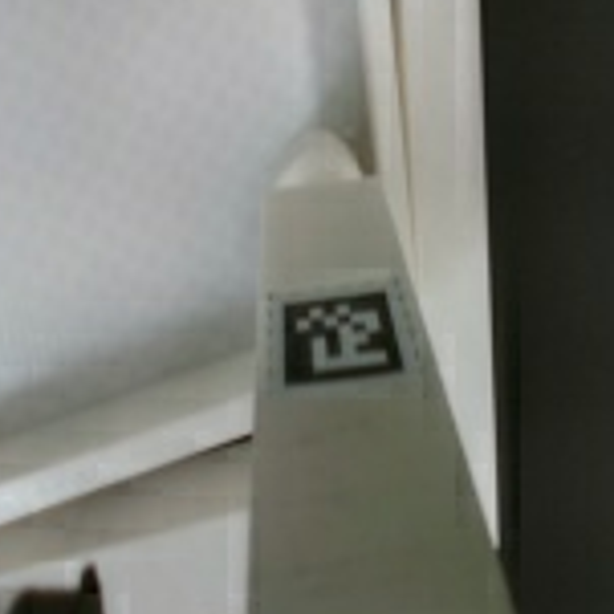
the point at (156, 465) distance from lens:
19.1 cm.
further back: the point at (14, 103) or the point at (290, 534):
The point at (14, 103).
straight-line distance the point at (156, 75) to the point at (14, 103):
4.3 cm.
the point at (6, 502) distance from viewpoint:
19.2 cm.
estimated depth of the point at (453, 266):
18.1 cm.
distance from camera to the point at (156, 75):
19.8 cm.
